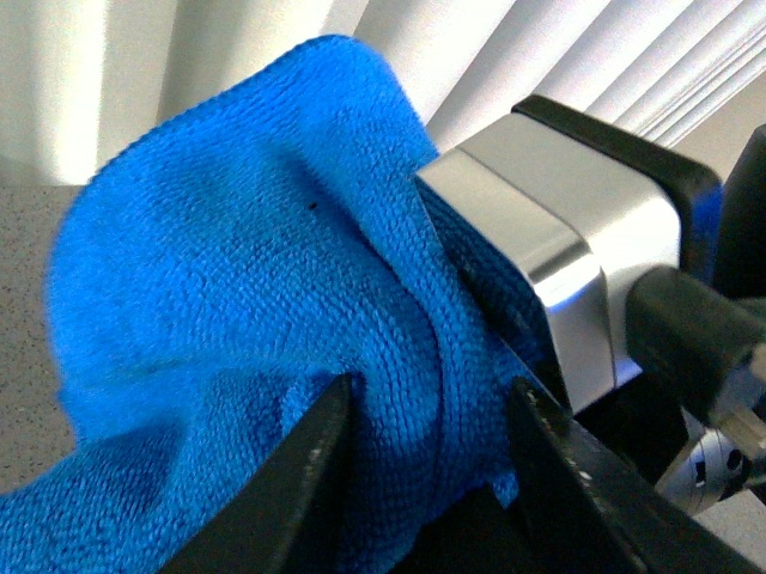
(1) In order to align with the blue towel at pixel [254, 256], should the arm translate left or right?
Solution: left
